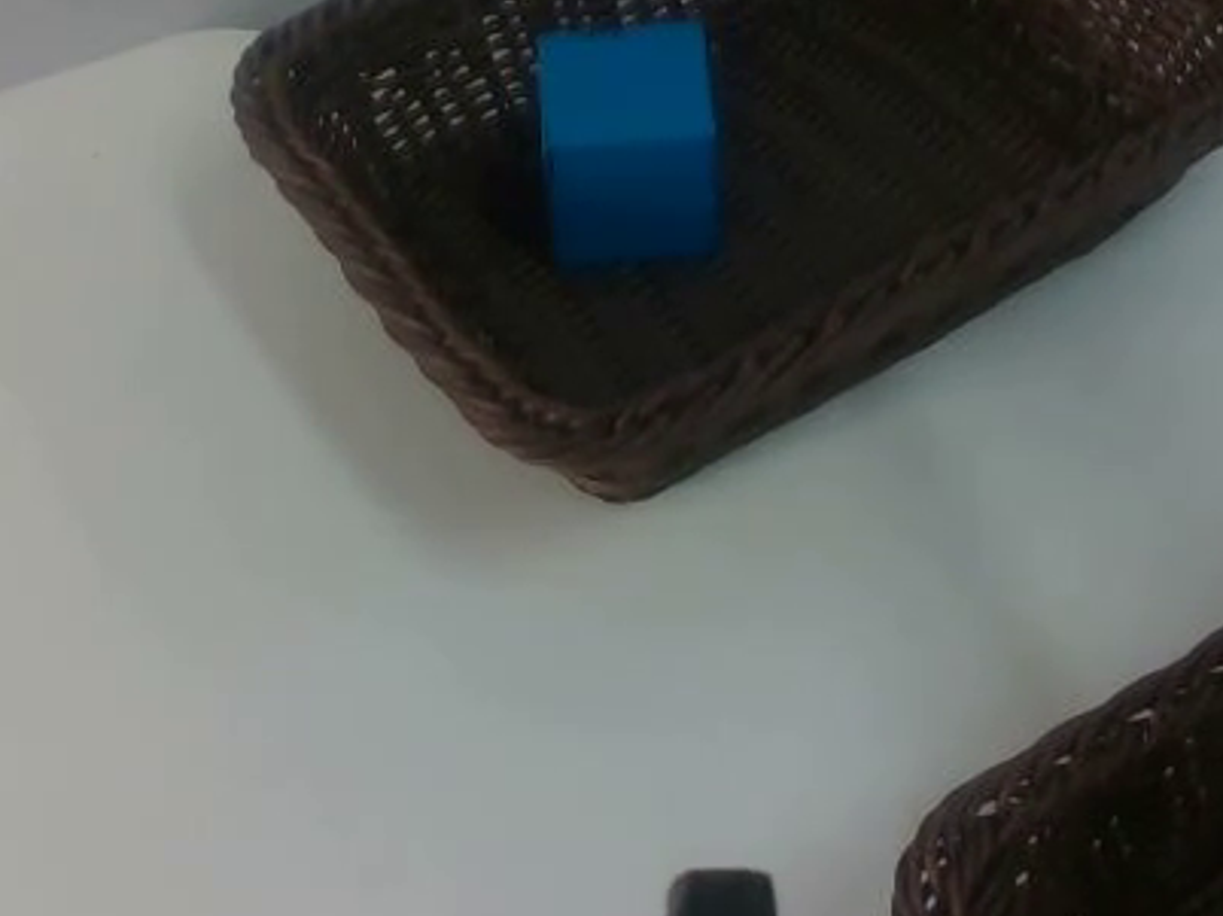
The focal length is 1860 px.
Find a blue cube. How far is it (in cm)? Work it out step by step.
Location: (628, 92)
Edges: (620, 31), (641, 261)
Span in pixels = sqrt((641 - 620)^2 + (261 - 31)^2) = 231 px
Actual span: about 6.8 cm
Distance from the camera = focal length * actual span / span in pixels = 1860 * 6.8 / 231 = 54.8 cm
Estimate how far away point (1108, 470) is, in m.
0.547
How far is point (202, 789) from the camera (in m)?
0.491
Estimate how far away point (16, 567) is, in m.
0.533
